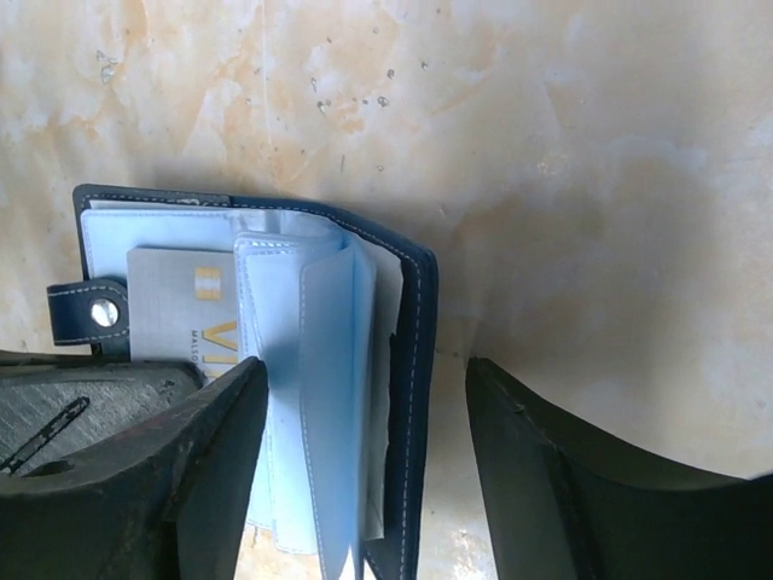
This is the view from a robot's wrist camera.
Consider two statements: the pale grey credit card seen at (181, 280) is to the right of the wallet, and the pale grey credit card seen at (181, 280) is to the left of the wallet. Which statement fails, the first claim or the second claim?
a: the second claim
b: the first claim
b: the first claim
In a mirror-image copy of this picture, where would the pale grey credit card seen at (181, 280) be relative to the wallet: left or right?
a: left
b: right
b: right
